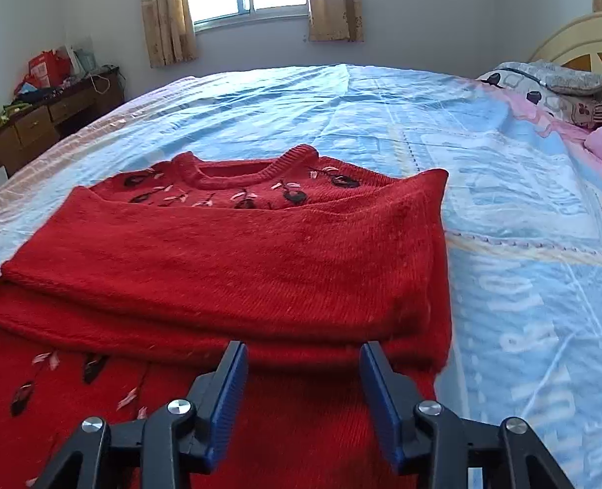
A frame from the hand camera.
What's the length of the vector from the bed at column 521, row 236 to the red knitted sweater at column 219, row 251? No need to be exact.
~233 mm.
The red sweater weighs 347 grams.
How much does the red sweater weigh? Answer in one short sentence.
The red sweater weighs 347 grams.
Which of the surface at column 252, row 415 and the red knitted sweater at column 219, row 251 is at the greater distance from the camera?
The red knitted sweater at column 219, row 251.
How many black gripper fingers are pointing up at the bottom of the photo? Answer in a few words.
Two gripper fingers
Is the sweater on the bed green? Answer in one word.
No
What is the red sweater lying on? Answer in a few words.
On the bed
